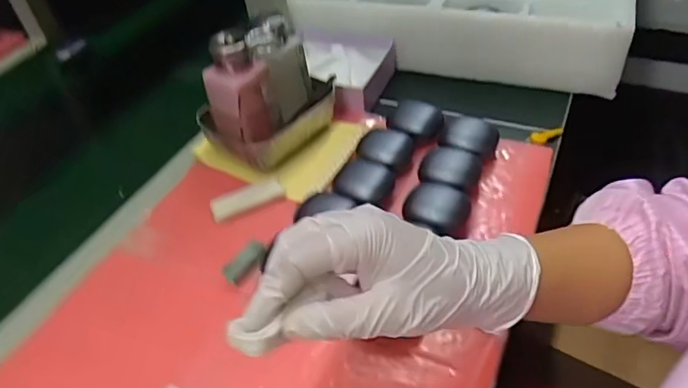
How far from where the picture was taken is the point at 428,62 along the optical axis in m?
0.643

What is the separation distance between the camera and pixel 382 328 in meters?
0.262

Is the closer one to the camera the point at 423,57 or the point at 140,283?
the point at 140,283

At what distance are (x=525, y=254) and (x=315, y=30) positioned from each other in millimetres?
460

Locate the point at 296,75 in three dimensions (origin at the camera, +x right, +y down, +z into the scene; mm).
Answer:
(-51, -125, 546)

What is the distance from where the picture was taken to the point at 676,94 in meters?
1.277

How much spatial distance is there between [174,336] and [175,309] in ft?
0.083

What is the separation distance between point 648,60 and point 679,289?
110.4 cm

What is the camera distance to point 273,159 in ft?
1.684

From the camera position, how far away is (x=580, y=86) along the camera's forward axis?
0.583m

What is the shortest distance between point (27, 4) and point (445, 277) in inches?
33.62

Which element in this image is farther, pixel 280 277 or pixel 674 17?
pixel 674 17

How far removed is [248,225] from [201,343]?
11.7cm

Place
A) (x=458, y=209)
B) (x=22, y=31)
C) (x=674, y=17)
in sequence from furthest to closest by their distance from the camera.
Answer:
1. (x=674, y=17)
2. (x=22, y=31)
3. (x=458, y=209)

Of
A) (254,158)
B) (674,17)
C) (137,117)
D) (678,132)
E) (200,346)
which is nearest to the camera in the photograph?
(200,346)

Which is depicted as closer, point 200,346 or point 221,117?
point 200,346

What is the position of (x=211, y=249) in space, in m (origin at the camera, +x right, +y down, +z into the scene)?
(-0.119, 0.050, 0.465)

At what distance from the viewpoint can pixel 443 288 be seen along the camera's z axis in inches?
10.50

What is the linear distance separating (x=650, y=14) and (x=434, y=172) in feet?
3.144

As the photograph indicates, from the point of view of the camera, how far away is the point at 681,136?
1288 millimetres

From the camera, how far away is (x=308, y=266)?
26.3 centimetres

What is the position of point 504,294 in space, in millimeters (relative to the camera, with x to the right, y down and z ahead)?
(89, 55, 285)

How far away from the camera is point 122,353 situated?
1.328 feet
